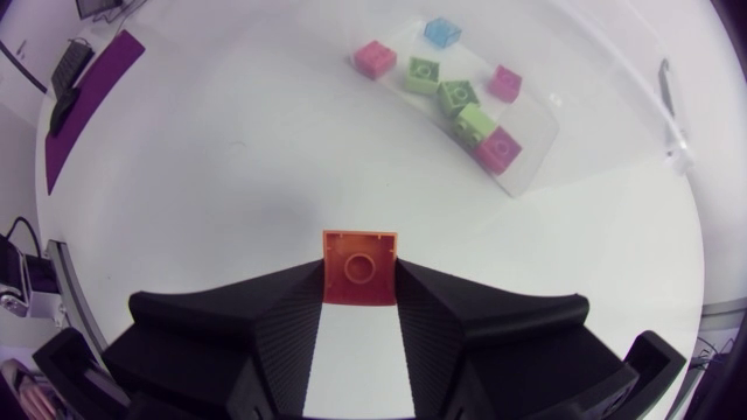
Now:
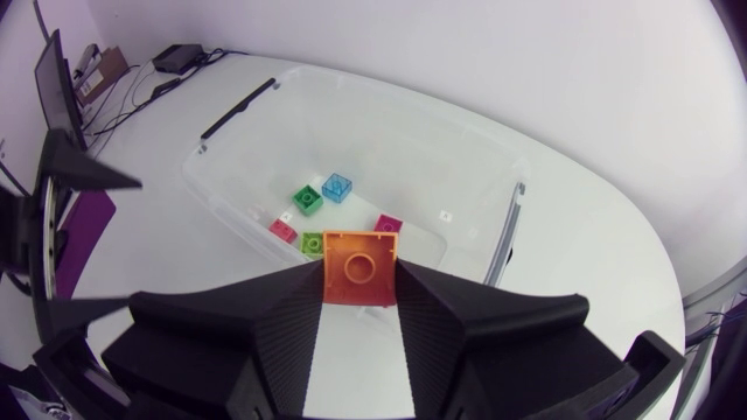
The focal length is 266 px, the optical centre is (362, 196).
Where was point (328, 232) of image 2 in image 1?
moved
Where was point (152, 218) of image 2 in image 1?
[191, 47]
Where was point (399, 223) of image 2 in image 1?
[519, 79]
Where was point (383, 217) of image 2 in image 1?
[500, 68]
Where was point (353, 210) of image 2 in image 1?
[460, 60]
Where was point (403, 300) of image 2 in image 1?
on the gripper
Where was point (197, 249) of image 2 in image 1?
[249, 70]
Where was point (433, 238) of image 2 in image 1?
[547, 114]
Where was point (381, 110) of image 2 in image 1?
out of view
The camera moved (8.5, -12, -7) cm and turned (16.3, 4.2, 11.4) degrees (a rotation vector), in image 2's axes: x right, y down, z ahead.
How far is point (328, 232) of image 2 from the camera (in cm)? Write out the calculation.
Match in image 1: it moved, so can't triangulate
Estimated depth ≈ 10.2 cm
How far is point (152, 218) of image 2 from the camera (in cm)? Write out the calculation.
Match in image 1: (191, 47)
Lens distortion: too large to triangulate
Estimated depth ≈ 37.7 cm
